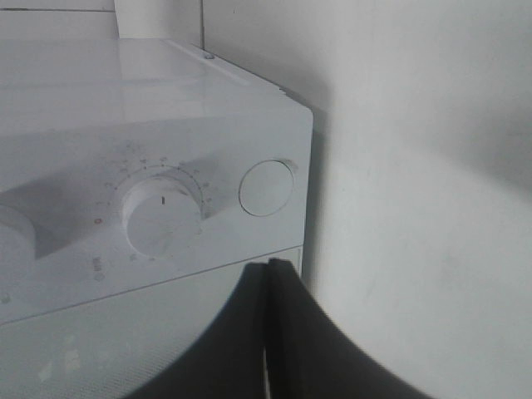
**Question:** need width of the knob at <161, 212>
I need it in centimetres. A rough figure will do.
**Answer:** 4 cm

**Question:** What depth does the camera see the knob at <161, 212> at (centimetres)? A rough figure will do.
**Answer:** 20 cm

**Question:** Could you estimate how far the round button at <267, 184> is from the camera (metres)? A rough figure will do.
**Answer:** 0.24 m

